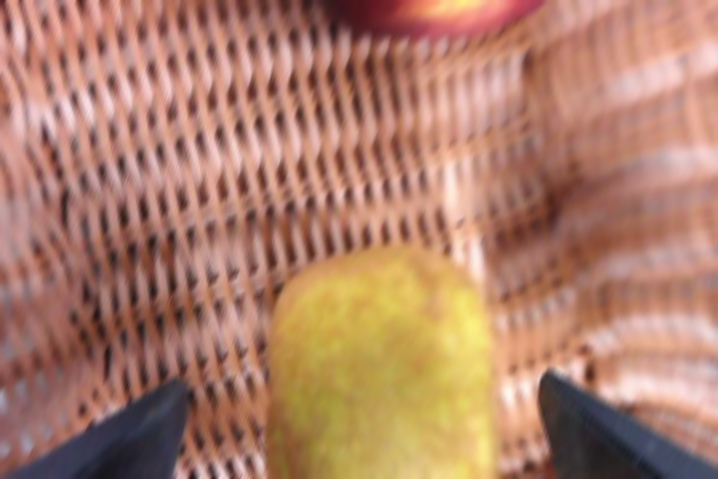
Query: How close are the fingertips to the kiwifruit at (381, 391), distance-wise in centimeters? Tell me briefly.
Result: roughly 1.8cm
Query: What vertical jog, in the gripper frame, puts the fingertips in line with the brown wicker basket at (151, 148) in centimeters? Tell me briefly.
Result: Looks like 4.7cm up.
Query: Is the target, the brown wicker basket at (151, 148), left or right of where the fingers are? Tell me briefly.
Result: Going by the photo, left.
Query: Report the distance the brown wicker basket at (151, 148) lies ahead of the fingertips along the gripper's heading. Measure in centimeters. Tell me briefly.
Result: I'd say 4.2cm.
